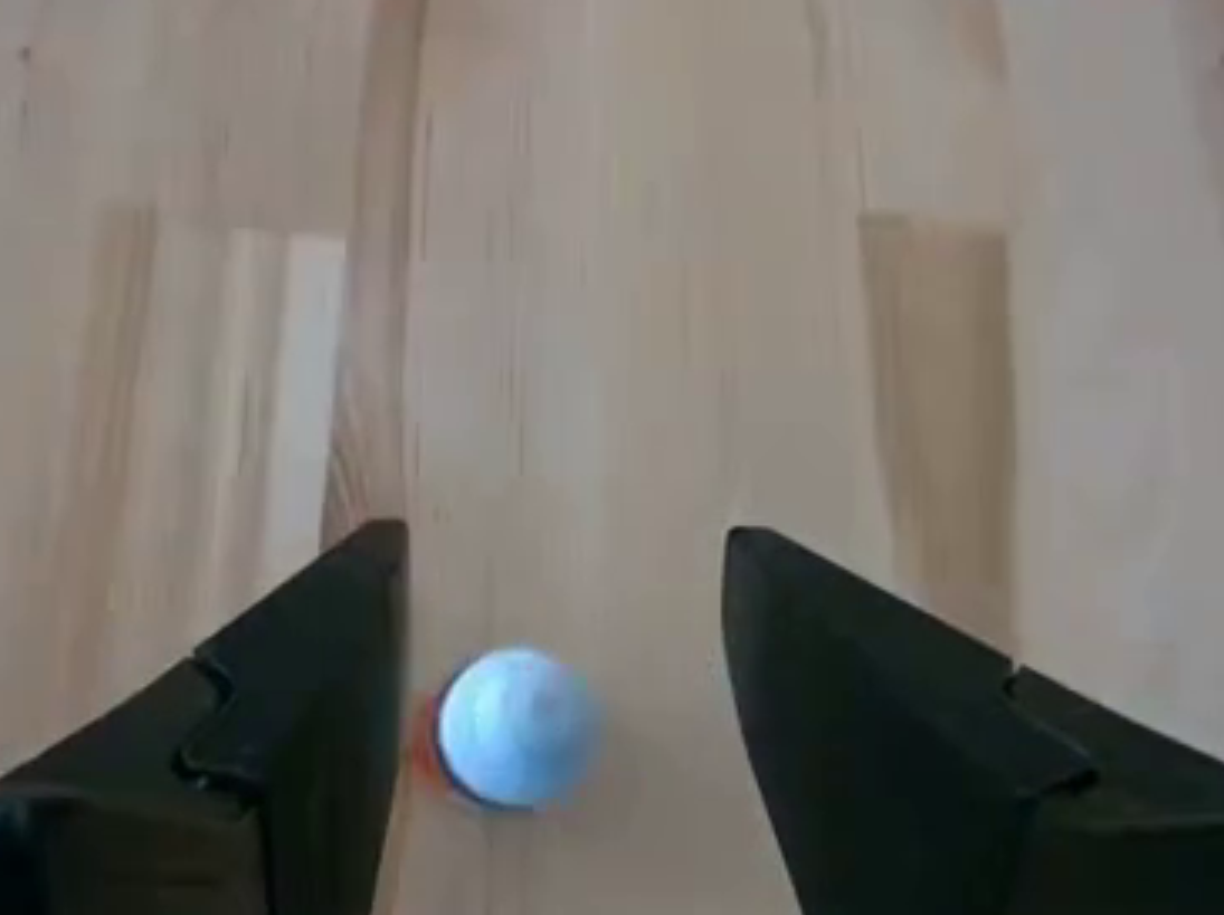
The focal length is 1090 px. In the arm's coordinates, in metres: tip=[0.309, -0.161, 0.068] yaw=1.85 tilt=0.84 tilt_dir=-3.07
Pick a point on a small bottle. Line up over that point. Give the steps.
Small bottle: pixel (514, 722)
Spot straight below the gripper: (530, 635)
Gap right in the picture ≈ -0.002 m
Gap up in the picture ≈ -0.011 m
Picture right, in the arm's axes = (cos(yaw), sin(yaw)) = (cos(1.85), sin(1.85)) = (-0.276, 0.961)
Picture up, in the arm's axes = (-sin(yaw), cos(yaw)) = (-0.961, -0.276)
Move = gap right * picture right + gap up * picture up = -0.002 * (-0.276, 0.961) + (-0.011) * (-0.961, -0.276) = (0.011, 0.001) m
Target = tip + move = (0.309, -0.161) + (0.011, 0.001) = (0.320, -0.160) m
Distance to move = sqrt(0.011^2 + 0.001^2) = 0.011 m
Lined up already (within 0.02 m)? 0.011 < 0.02, so yes
